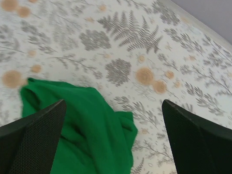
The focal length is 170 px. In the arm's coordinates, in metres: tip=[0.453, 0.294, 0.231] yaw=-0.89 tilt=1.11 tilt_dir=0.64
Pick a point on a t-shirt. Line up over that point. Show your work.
T-shirt: at (85, 145)
Where the gripper would land: (107, 114)
Gap right in the image ≈ -0.038 m
Gap up in the image ≈ -0.054 m
Image right, in the arm's axes = (cos(yaw), sin(yaw)) = (cos(-0.89), sin(-0.89)) = (0.629, -0.777)
Image up, in the arm's axes = (-sin(yaw), cos(yaw)) = (0.777, 0.629)
Move = gap right × image right + gap up × image up = -0.038 × (0.629, -0.777) + (-0.054) × (0.777, 0.629) = (-0.066, -0.004) m
Goal = tip + move = (0.453, 0.294) + (-0.066, -0.004) = (0.387, 0.290) m
Length of the move = √((-0.066)² + (-0.004)²) = 0.066 m
Lined up before the move (within 0.02 m)? 0.066 ≥ 0.02, so no
